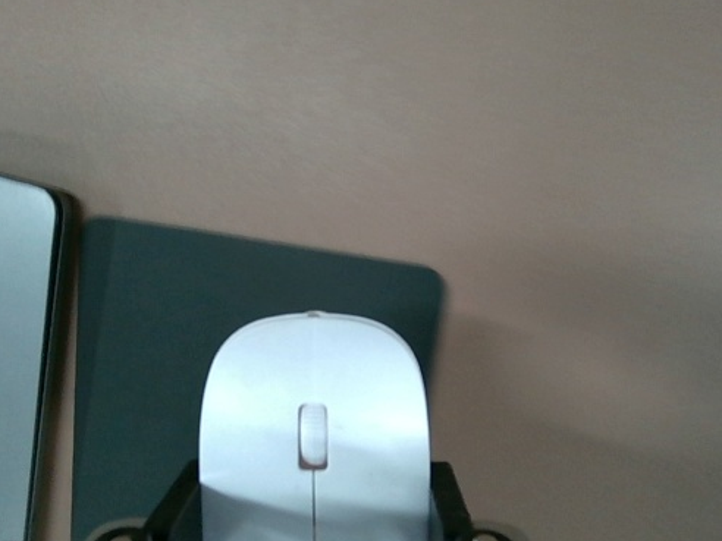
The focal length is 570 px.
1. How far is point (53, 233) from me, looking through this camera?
0.238 m
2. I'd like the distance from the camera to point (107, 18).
0.235 m
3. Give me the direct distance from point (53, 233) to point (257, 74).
0.109 m
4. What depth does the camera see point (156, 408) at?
0.251 m
